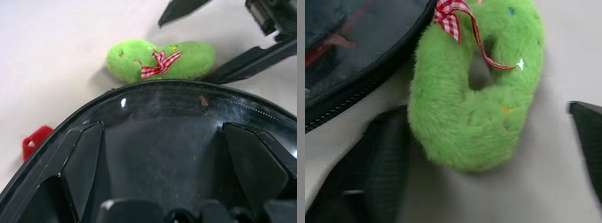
Input: Now find how far the pull tag @ 450,4 is from pixel 491,173.
Output: Approximately 6.1 centimeters
Input: Guess how far the pull tag @ 450,4 is from the lens.
Output: Approximately 9.3 centimeters
Input: How far off is pixel 307,164 from whoever took this picture?
Output: Approximately 9.2 centimeters
Input: I'd like the distance from the camera to pixel 491,173.
Output: Approximately 10.4 centimeters
Input: Straight-line distance, pixel 483,145 to pixel 430,101?
Output: Approximately 2.2 centimeters
Input: Measure pixel 340,82 to pixel 485,2, straight line.
Output: Approximately 6.1 centimeters
Input: How much distance separates the camera from pixel 483,145?
Output: Approximately 8.9 centimeters
